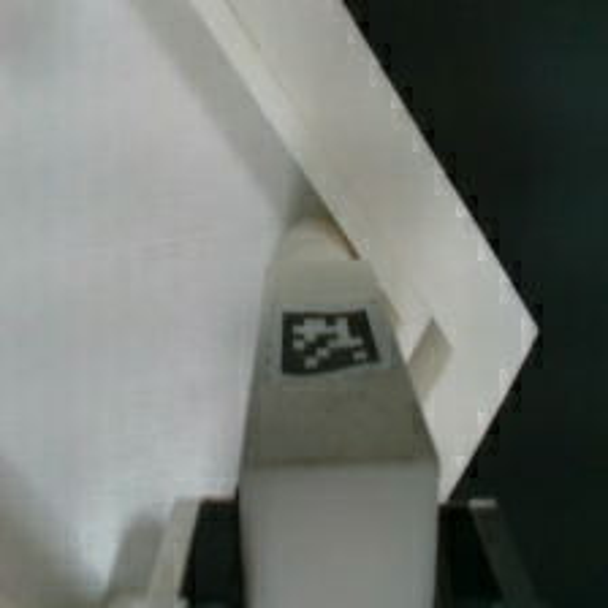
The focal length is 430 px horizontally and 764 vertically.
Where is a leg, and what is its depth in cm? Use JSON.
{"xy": [340, 435], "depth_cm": 6.3}
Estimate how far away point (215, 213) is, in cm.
14.9
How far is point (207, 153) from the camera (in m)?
0.145
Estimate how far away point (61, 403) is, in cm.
15.8
